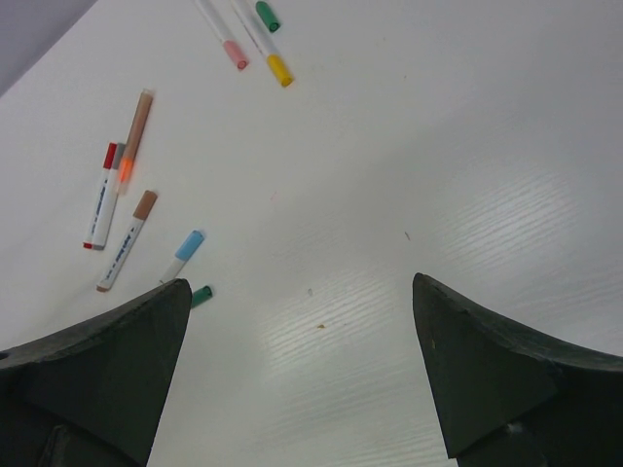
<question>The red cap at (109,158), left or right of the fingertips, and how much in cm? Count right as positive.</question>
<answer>-22.1</answer>
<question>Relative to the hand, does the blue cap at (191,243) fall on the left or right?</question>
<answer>left</answer>
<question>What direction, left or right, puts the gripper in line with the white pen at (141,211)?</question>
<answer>left</answer>
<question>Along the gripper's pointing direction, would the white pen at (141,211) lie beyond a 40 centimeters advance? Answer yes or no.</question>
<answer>No.</answer>
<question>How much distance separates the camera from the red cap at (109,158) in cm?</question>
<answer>42.6</answer>
